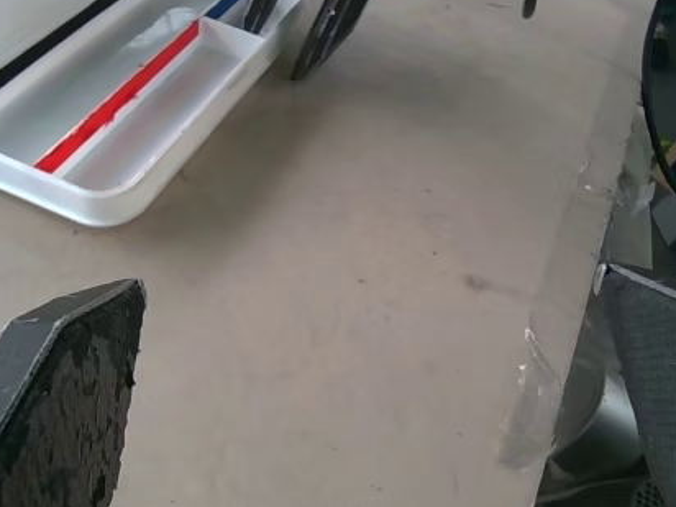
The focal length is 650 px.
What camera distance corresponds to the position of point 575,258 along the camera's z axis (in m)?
0.286

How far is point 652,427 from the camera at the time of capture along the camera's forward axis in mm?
85

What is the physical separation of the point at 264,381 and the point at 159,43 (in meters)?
0.176

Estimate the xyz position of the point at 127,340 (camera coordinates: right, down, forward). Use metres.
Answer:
(-0.030, 0.012, 0.091)

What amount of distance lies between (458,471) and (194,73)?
0.207m

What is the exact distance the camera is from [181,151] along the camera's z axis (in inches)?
9.93

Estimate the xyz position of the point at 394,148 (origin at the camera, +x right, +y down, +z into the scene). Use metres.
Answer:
(0.026, -0.049, 0.303)

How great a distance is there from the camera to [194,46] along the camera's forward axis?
0.308m

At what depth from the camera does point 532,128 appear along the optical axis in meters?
0.341

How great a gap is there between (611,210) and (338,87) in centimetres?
14.4

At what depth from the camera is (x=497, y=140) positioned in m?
0.327

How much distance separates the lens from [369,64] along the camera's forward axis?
340 mm

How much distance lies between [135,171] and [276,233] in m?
0.061

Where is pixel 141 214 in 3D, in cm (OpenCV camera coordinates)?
(-7.4, -1.5, 24.2)

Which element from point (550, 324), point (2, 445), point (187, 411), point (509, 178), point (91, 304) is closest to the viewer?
point (2, 445)

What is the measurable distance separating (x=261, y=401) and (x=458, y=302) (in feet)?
0.296

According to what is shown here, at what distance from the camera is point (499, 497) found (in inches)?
8.10

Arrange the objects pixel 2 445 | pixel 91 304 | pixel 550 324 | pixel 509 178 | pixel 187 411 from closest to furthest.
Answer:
pixel 2 445 → pixel 91 304 → pixel 187 411 → pixel 550 324 → pixel 509 178

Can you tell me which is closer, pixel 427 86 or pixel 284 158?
pixel 284 158

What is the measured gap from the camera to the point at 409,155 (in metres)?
0.303

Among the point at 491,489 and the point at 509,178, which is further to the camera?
the point at 509,178

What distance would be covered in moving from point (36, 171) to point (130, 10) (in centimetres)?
12.3
